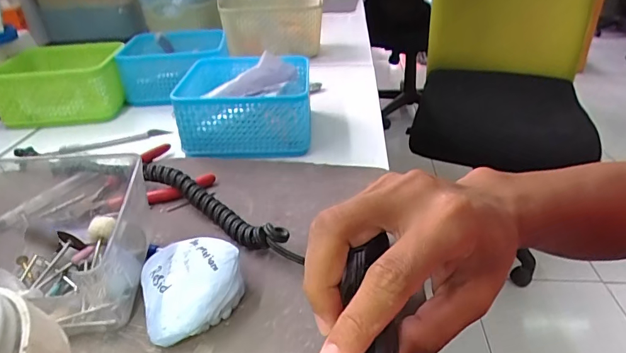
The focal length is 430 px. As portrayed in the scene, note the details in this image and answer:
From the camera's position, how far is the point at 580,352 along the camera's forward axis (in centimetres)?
119.5

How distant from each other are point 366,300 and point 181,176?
8.95 inches

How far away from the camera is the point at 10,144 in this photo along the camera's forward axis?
501 mm

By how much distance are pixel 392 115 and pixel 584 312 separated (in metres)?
1.250

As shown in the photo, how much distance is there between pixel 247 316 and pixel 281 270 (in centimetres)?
4.1

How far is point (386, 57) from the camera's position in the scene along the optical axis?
2218 millimetres

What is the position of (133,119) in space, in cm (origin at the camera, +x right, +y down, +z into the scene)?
(-21.8, -6.9, 52.9)

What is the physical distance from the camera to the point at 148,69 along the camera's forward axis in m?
0.531

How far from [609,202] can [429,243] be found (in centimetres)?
21.2

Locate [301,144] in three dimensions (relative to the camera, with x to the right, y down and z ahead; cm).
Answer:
(-1.1, -3.1, 41.9)

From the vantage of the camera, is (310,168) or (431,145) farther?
(431,145)

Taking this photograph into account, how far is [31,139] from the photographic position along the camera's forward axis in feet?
1.646

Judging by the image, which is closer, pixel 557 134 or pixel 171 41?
pixel 171 41

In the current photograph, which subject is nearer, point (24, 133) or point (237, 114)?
point (237, 114)

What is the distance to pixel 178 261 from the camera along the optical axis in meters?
0.256

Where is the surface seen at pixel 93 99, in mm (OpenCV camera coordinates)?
(-251, -88, 498)

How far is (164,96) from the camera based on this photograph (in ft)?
1.740

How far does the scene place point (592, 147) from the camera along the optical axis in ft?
3.403

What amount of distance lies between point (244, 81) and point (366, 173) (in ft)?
0.521

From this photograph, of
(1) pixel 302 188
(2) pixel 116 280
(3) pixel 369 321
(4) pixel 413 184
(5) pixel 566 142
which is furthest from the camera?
(5) pixel 566 142

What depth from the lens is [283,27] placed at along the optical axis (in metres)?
0.634

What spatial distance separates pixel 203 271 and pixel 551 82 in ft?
4.652

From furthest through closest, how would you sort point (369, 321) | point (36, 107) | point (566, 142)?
point (566, 142)
point (36, 107)
point (369, 321)
